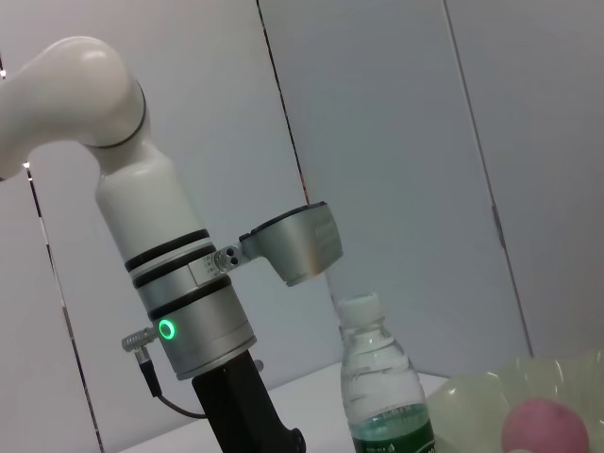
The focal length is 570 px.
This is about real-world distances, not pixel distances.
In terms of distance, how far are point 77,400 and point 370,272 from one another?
0.451m

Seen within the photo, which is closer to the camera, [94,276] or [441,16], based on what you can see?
[441,16]

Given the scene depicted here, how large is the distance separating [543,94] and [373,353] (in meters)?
0.297

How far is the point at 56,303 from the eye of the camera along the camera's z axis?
795 millimetres

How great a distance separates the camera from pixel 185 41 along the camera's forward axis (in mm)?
905

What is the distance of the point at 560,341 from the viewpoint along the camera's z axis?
0.587 metres

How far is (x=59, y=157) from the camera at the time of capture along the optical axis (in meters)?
0.809

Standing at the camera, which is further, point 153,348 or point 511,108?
point 153,348

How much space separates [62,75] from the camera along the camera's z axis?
367 millimetres

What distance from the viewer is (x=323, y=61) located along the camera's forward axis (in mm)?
836

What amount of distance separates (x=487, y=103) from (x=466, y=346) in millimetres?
301

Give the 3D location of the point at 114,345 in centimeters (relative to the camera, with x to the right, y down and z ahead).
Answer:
(-27.8, 16.9, 82.6)

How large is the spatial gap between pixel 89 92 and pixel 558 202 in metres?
0.423

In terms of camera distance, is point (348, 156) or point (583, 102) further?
point (348, 156)

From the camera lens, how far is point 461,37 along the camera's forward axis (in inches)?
23.74

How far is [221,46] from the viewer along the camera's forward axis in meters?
0.931

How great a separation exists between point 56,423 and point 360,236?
19.53 inches

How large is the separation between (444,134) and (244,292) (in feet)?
1.373

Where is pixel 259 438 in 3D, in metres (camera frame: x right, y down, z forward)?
(-0.034, 0.145, 0.396)

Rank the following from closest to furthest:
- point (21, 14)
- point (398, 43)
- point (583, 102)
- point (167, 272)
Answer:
point (167, 272), point (583, 102), point (398, 43), point (21, 14)

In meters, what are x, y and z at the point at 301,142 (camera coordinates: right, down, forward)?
(-0.012, -0.141, 0.947)

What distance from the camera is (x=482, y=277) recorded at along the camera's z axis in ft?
2.159

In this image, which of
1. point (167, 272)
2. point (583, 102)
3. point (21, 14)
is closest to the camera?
point (167, 272)
